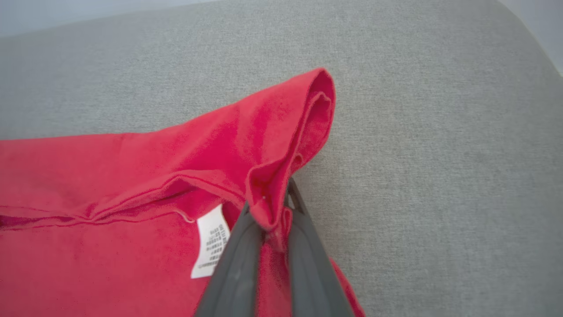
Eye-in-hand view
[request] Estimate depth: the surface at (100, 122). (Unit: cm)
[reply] 18.1 centimeters
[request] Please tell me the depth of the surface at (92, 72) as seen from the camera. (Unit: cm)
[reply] 21.3 centimeters
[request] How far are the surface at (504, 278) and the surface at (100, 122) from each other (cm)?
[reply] 30.1 centimeters
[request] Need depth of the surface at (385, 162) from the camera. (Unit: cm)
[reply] 14.6 centimeters
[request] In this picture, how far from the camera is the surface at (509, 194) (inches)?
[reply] 5.1 inches
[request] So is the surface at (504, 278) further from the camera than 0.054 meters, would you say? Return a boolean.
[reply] true
